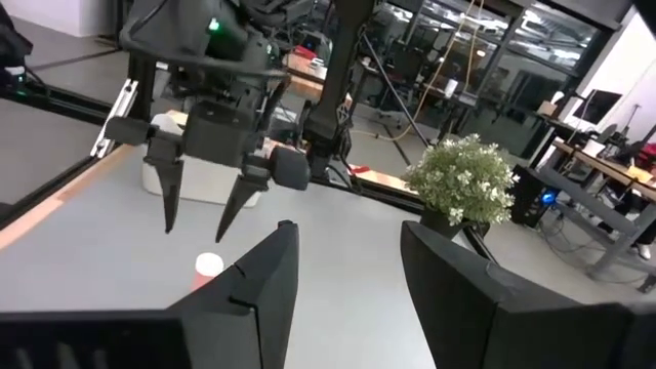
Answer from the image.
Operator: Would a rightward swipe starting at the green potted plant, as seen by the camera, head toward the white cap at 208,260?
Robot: no
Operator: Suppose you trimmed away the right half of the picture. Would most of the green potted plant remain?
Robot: no
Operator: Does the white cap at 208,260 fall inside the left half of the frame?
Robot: yes
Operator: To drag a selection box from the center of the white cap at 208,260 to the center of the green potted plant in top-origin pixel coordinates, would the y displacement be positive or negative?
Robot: negative
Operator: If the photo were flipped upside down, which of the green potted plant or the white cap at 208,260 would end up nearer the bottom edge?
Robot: the green potted plant
